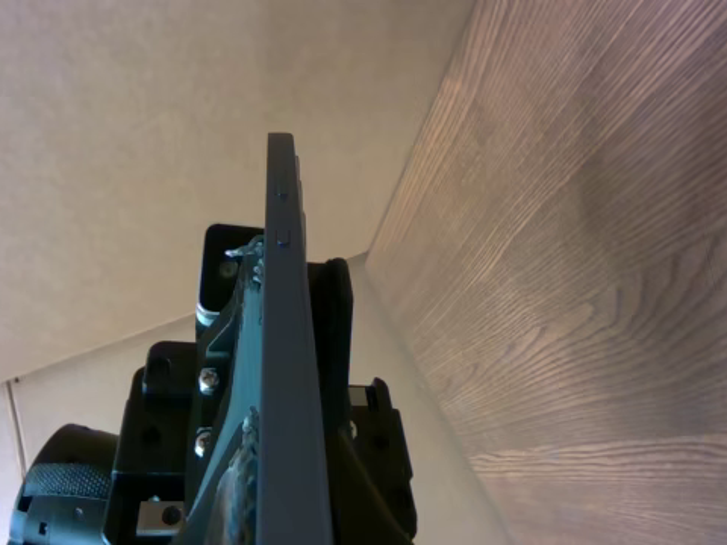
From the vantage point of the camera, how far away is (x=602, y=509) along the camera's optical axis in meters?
0.550

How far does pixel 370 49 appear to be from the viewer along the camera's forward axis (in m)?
0.418

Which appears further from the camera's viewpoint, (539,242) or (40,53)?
(539,242)

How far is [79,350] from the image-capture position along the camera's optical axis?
0.693 m

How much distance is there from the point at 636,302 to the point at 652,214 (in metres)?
0.077

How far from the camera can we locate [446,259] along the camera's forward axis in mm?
641

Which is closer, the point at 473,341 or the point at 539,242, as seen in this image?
the point at 539,242

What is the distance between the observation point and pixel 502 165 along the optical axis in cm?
47.7

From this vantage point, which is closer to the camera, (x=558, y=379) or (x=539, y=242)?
(x=539, y=242)

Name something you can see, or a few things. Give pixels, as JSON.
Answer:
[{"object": "thin strip", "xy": [285, 273]}]

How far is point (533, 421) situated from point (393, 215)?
1.077 ft

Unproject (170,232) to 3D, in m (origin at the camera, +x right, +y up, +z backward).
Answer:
(-0.215, 0.045, -0.527)

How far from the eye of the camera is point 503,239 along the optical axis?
1.701 ft

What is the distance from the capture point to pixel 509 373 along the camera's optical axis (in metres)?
0.611

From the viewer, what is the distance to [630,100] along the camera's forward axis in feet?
1.116

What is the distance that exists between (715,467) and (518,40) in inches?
14.19

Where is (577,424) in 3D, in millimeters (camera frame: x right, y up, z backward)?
(218, -157, -529)

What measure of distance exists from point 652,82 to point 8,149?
0.436 meters
